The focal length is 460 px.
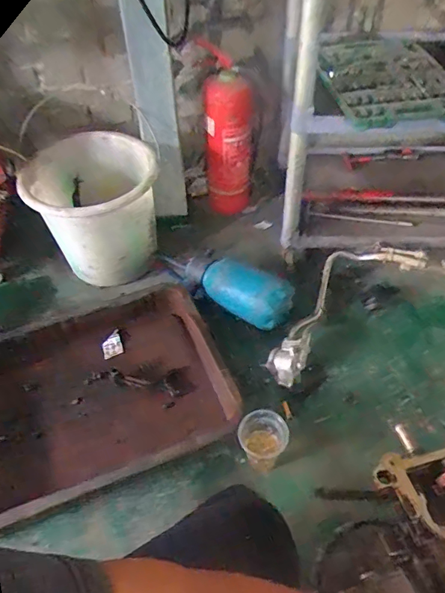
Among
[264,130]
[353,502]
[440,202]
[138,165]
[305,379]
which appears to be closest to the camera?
[353,502]

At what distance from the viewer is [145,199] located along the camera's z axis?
39.99 inches

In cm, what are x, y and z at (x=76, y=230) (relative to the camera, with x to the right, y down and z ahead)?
(-31.8, -14.4, 99.7)

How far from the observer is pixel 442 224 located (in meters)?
1.195

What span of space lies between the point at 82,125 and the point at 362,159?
806mm

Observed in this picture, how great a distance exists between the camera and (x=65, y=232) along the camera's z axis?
100.0 cm

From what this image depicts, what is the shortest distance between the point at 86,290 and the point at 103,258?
5.11 inches

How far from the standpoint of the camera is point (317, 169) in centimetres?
136.3

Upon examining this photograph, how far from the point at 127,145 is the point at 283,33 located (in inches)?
21.38

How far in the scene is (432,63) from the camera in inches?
40.33

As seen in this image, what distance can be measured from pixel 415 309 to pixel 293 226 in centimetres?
37.3

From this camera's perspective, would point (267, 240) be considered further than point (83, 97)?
Yes

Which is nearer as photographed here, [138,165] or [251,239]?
[138,165]

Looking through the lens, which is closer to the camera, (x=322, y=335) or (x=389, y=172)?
(x=322, y=335)

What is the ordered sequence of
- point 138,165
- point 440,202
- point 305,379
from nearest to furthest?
point 305,379 → point 138,165 → point 440,202

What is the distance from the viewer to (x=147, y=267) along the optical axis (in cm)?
114.1

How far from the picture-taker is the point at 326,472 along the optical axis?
89.2 centimetres

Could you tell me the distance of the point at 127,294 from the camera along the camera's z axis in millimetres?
1174

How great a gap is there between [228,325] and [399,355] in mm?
413

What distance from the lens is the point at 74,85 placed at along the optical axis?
99.1 centimetres

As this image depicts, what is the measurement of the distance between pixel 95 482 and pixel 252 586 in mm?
597

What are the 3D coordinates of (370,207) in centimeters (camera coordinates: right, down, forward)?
(39.8, -24.1, 123.1)

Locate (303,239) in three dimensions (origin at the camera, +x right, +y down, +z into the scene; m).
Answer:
(0.210, -0.148, 1.174)
